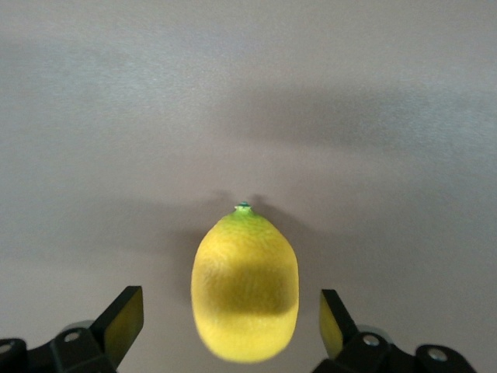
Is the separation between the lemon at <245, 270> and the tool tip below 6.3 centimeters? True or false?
true
